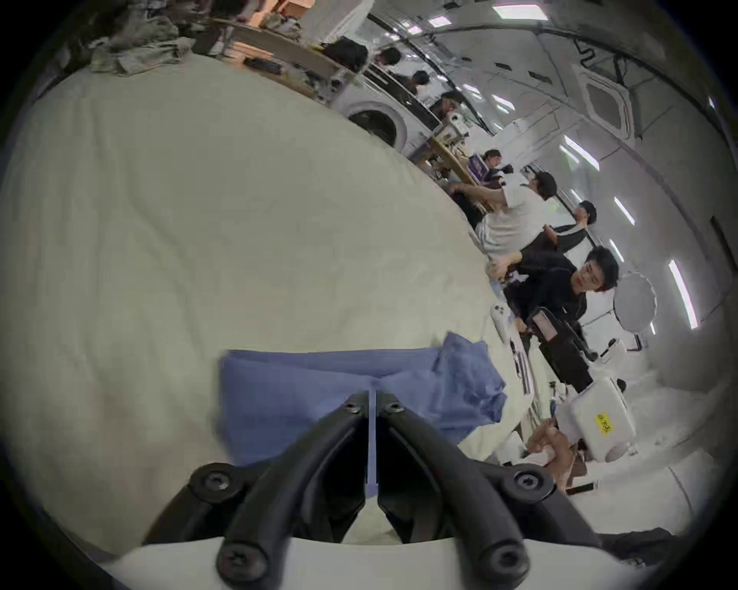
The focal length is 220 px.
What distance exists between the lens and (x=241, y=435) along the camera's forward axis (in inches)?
4.67

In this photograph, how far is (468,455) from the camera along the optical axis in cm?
27.0

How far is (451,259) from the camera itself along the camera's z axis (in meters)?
0.586

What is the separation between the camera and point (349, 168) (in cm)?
43.3

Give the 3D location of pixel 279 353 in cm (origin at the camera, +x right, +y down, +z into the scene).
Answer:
(-7.7, 5.0, 17.3)

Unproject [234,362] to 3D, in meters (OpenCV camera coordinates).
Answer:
(-0.103, 0.051, 0.141)

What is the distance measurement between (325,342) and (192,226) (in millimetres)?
177

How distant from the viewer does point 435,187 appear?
97.6 cm

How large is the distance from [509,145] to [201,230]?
7.195 m

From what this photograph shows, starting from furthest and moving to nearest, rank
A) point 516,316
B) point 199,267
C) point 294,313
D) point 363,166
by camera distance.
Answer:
1. point 516,316
2. point 363,166
3. point 294,313
4. point 199,267

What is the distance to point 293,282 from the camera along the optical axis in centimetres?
21.6

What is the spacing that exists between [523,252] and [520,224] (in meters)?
0.403

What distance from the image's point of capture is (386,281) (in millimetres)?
324

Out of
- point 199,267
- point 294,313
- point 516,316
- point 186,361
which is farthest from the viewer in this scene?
point 516,316

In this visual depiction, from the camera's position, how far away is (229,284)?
0.549ft

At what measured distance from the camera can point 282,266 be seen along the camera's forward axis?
21.4 centimetres

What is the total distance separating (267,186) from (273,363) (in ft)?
0.734

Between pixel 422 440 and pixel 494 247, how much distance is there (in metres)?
1.606

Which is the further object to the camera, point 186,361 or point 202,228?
point 202,228

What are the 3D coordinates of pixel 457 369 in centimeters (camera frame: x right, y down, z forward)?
(13.4, 11.2, 30.4)

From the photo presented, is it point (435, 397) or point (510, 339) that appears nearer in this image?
point (435, 397)

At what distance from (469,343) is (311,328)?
262mm

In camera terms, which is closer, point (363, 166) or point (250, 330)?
point (250, 330)
